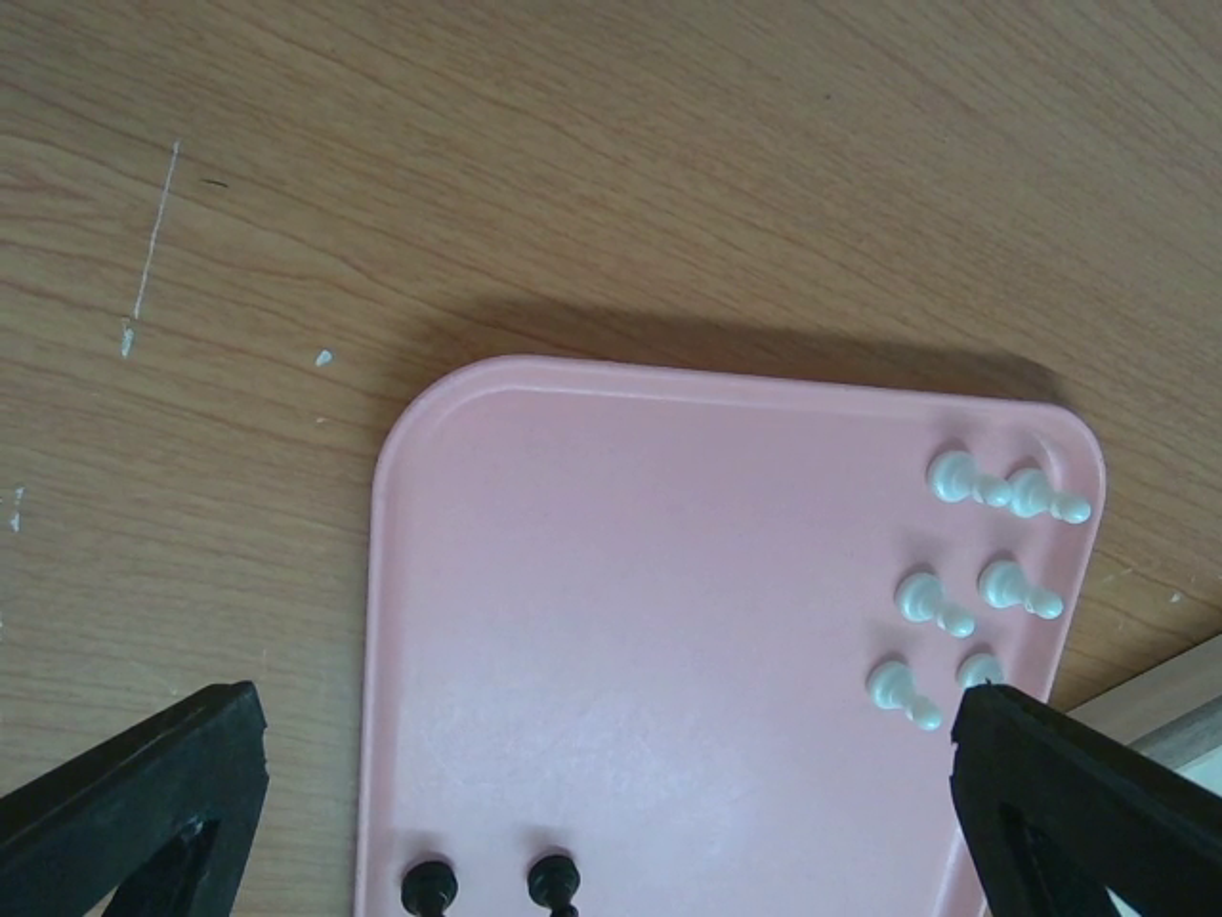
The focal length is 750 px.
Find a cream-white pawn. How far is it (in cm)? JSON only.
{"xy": [923, 600], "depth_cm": 23.1}
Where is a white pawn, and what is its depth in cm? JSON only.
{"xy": [892, 692], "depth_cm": 23.6}
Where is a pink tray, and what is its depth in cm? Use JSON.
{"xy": [638, 568], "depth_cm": 20.7}
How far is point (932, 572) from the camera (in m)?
0.24
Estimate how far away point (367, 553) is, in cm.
18.7
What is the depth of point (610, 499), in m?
0.20
